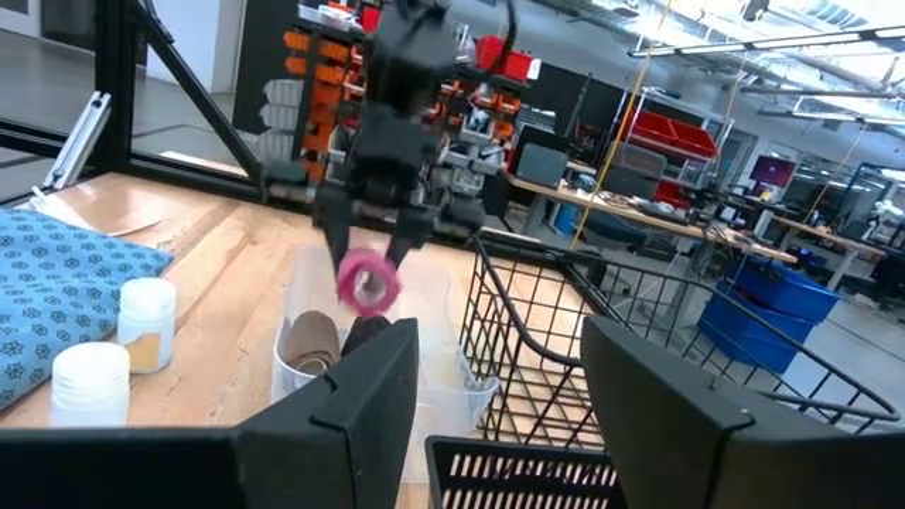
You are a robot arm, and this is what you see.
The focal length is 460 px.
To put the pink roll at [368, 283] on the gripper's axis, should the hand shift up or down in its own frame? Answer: Down.
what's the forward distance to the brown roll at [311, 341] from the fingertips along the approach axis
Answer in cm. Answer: Roughly 19.7 centimetres.
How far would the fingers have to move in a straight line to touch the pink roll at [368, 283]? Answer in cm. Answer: Roughly 25.7 centimetres.
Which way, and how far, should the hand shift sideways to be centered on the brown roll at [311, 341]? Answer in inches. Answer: 4.6 inches to the left.
